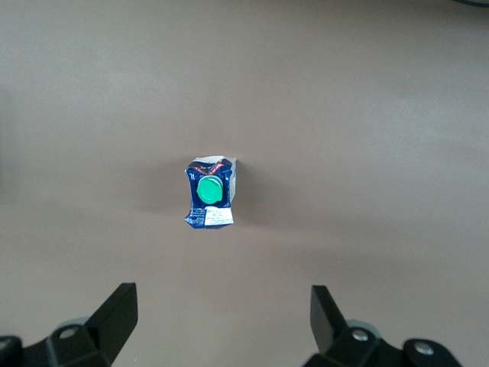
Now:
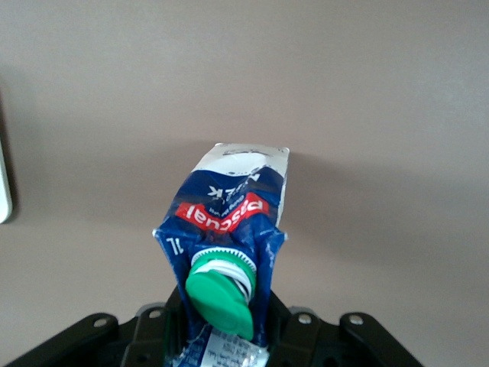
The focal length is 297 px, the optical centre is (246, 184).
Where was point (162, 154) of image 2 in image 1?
[108, 149]
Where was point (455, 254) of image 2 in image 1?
[312, 219]
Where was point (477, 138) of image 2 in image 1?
[315, 140]
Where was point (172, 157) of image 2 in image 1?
[115, 152]
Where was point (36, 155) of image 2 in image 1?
[11, 149]
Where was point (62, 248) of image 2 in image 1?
[26, 222]
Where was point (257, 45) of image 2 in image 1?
[173, 78]
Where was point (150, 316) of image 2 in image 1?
on the gripper
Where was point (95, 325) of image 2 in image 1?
on the gripper
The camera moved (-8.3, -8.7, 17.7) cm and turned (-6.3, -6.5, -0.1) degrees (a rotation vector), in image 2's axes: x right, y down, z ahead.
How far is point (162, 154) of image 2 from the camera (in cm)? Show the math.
Match in image 1: (108, 149)
Lens distortion: small
Without the rotation = (108, 149) rotated by (6.3, 6.5, 0.1) degrees = (145, 117)
Shift in y = 117 − 154 = -37 px
Pixels from centre = 117 − 184 = -67 px
Depth = (focal length × move down − pixels from centre × move ahead) ÷ shift = (297 × (-8.7) − (-67) × 17.7) ÷ (-37) = (-2583.9 − (-1185.9)) ÷ (-37) = -1398 ÷ (-37) = 37.8 cm
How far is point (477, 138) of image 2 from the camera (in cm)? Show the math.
Match in image 1: (315, 140)
Lens distortion: small
Without the rotation = (315, 140) rotated by (6.3, 6.5, 0.1) degrees = (354, 104)
Shift in x = 354 − 477 = -123 px
Pixels from centre = 354 − 246 = 108 px
Depth = (focal length × move right − pixels from centre × move ahead) ÷ shift = (297 × (-8.3) − 108 × 17.7) ÷ (-123) = (-2465.1 − 1911.6) ÷ (-123) = -4376.7 ÷ (-123) = 35.6 cm
